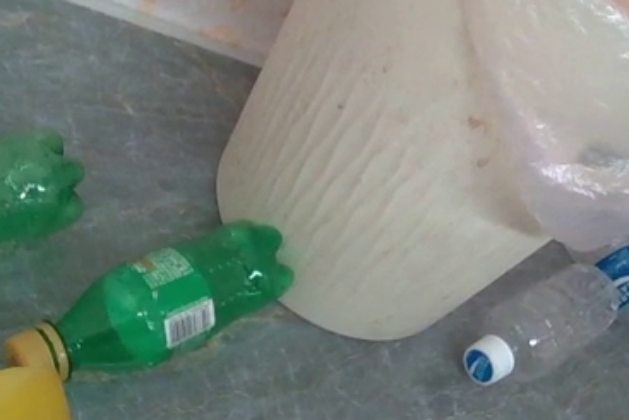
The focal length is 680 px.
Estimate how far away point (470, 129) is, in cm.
32.6
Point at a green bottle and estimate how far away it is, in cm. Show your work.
Location: (158, 306)
Edge pixels: (11, 364), (276, 261)
Span in pixels = √((276 − 11)² + (364 − 261)²) = 284 px
Actual span ≈ 15.1 cm
Distance from the camera = focal length × actual span ÷ span in pixels = 680 × 15.1 ÷ 284 = 36.2 cm
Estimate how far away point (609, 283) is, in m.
0.57
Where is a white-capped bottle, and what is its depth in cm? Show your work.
Location: (542, 326)
Edge pixels: (522, 293), (559, 364)
Span in pixels = √((559 − 522)² + (364 − 293)²) = 80 px
Actual span ≈ 5.9 cm
Distance from the camera = focal length × actual span ÷ span in pixels = 680 × 5.9 ÷ 80 = 50.2 cm
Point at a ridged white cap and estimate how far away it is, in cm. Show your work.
Location: (489, 360)
Edge pixels: (468, 374), (509, 346)
Span in pixels = √((509 − 468)² + (374 − 346)²) = 50 px
Actual span ≈ 3.6 cm
Distance from the camera = focal length × actual span ÷ span in pixels = 680 × 3.6 ÷ 50 = 49.0 cm
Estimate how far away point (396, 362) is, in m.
0.48
